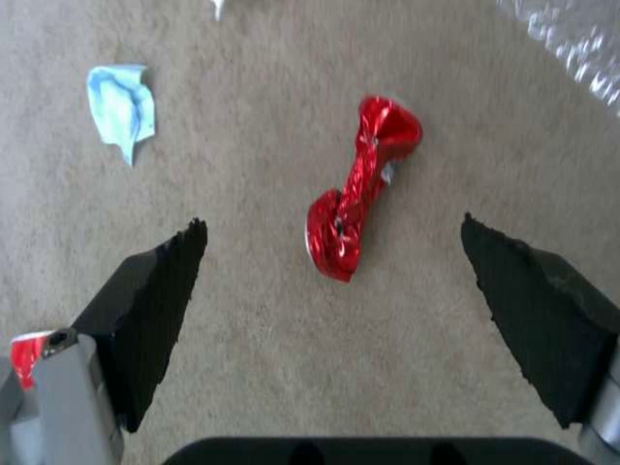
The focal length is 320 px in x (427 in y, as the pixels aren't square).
**Give me the difference in range between the surface at (x=257, y=247) and the surface at (x=513, y=167), the first being farther. I need it in cm.**
11.1

**Tell me the distance from the camera to the surface at (x=427, y=62). I need it in cm.**
26.7

**So how far away from us is the surface at (x=4, y=82) in this picture in cm?**
60.9

**Which is farther from the spot the photo was taken from, the surface at (x=383, y=154) or the surface at (x=573, y=340)?**
surface at (x=383, y=154)

**How far back from the lens is the surface at (x=366, y=275) in cm?**
29.1

**Report the point-to-point distance between the surface at (x=513, y=167) and the surface at (x=257, y=247). I need it in cm.**
24.6

